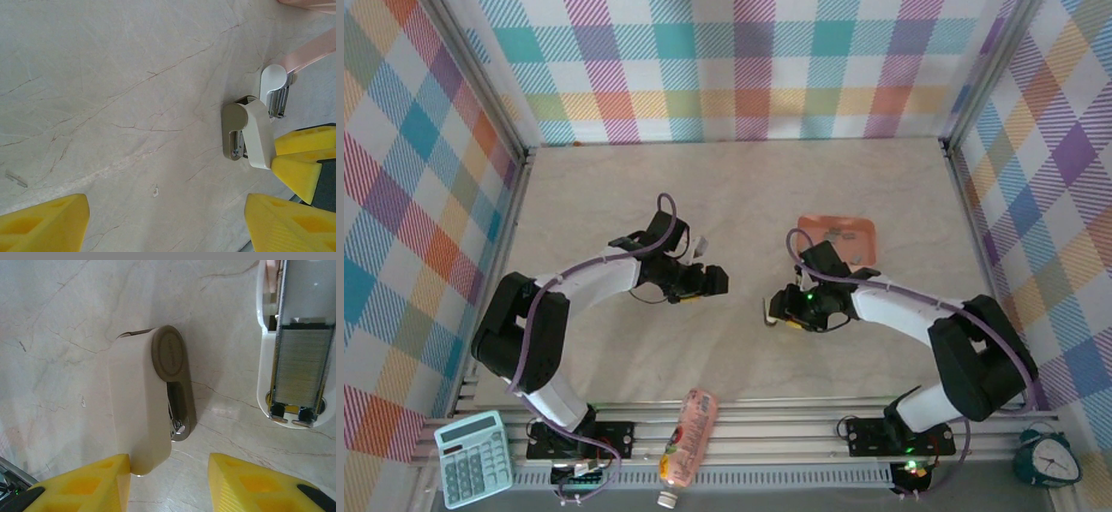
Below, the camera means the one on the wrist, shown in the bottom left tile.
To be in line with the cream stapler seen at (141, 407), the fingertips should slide 11 millimeters left.
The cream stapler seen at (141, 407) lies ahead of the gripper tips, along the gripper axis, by 6 millimeters.
